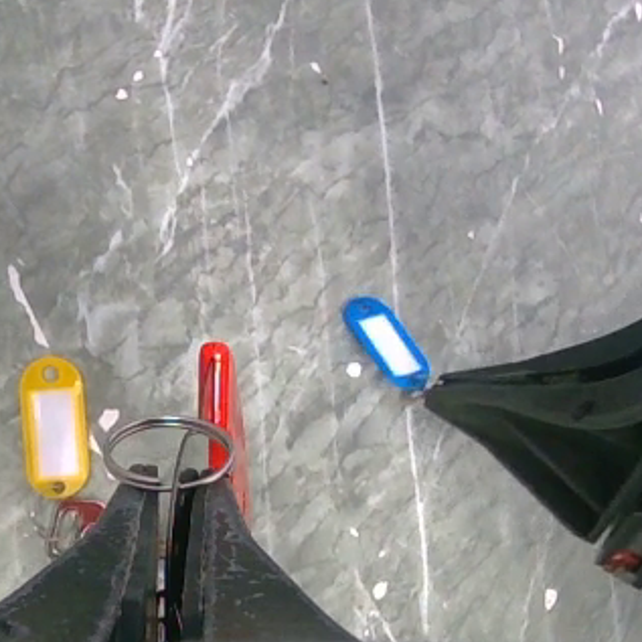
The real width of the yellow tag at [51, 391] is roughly 2.1 centimeters.
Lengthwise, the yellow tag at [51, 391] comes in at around 4.8 centimeters.
